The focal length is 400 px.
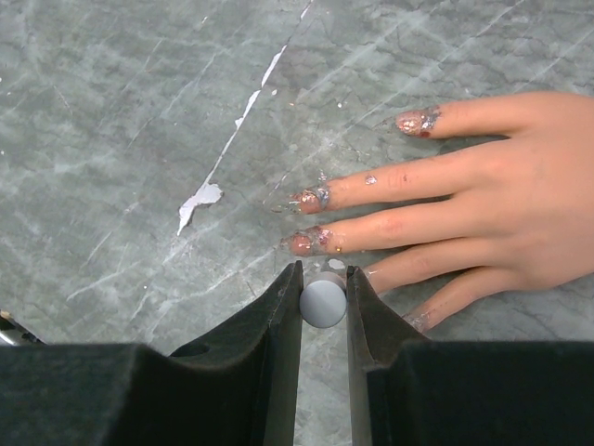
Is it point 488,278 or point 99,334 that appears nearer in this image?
point 488,278

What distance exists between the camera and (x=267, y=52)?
218 mm

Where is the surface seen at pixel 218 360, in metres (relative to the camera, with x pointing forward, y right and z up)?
(0.066, -0.012, -0.022)

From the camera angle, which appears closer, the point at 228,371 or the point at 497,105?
the point at 228,371

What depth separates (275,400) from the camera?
0.083 m

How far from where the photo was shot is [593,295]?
0.575 ft

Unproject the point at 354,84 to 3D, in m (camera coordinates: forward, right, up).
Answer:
(0.206, 0.030, 0.072)

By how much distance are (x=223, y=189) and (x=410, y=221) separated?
0.104 metres

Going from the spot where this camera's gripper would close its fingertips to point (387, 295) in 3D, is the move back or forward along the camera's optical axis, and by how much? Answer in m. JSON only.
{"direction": "forward", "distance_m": 0.051}

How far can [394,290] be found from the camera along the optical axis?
7.84 inches

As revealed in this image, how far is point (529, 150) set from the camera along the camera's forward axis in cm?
15.5

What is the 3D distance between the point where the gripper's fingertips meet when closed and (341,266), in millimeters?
60

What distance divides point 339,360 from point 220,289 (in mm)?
74

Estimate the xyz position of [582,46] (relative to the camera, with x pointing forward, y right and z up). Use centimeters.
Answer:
(17.7, 13.6, 8.4)

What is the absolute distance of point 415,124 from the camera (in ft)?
0.591

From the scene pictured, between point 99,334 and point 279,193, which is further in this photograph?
point 99,334

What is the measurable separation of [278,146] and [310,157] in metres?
0.018

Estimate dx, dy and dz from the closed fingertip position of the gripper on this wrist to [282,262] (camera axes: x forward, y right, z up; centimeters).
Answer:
(6.6, -1.7, -0.3)

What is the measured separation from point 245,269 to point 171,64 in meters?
0.122

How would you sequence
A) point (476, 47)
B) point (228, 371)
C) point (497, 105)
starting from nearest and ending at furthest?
point (228, 371) → point (497, 105) → point (476, 47)

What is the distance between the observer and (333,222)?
0.209 meters

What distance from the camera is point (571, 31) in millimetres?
179

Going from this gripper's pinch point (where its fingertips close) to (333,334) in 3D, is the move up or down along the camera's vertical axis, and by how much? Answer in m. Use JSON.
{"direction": "down", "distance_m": 0.040}

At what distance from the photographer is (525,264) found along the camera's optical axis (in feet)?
0.533

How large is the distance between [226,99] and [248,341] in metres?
0.172

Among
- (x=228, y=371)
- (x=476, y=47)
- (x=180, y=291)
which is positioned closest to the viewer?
(x=228, y=371)

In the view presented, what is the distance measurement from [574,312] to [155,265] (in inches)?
8.61
